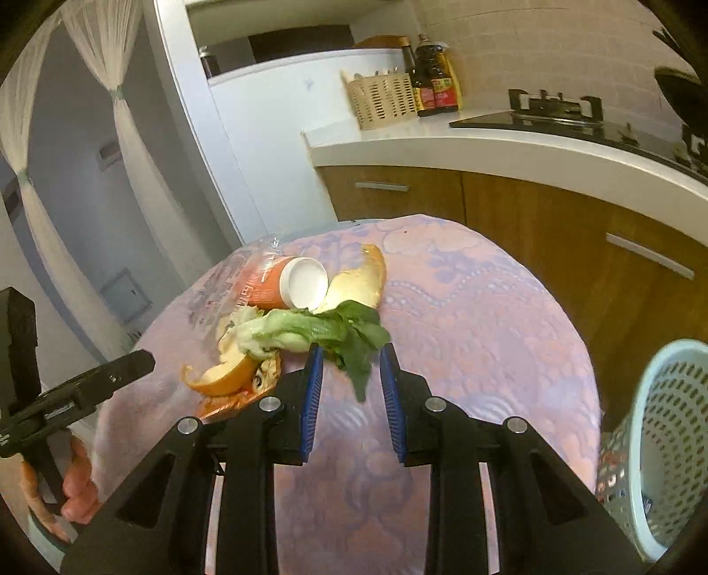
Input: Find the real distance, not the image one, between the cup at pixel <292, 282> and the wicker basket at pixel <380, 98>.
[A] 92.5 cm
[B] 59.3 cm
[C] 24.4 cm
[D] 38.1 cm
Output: [B] 59.3 cm
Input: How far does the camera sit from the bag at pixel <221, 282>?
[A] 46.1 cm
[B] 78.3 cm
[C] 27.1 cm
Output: [C] 27.1 cm
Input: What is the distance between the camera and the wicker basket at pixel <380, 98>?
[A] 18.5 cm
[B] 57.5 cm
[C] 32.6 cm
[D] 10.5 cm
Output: [B] 57.5 cm
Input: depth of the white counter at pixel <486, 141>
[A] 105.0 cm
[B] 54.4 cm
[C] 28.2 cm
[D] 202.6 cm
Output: [C] 28.2 cm
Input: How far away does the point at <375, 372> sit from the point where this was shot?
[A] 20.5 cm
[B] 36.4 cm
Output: [A] 20.5 cm
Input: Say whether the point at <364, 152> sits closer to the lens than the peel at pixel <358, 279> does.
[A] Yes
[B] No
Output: [B] No
